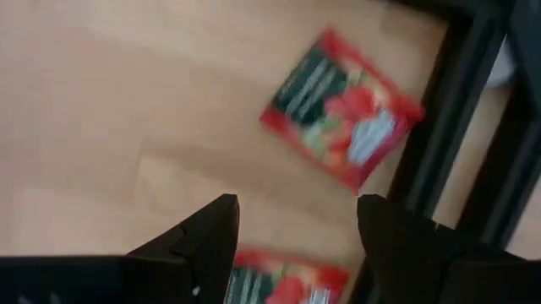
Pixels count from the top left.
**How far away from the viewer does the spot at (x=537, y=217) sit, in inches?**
6.9 in.

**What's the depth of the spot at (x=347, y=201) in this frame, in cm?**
I'd estimate 17.9 cm.

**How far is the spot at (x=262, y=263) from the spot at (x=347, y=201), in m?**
Around 0.071 m, point to point.

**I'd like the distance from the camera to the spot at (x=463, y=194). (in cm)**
17.8 cm.

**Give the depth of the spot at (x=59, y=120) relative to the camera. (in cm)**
Somewhere near 16.3 cm.

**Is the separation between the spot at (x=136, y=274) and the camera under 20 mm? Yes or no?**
No.

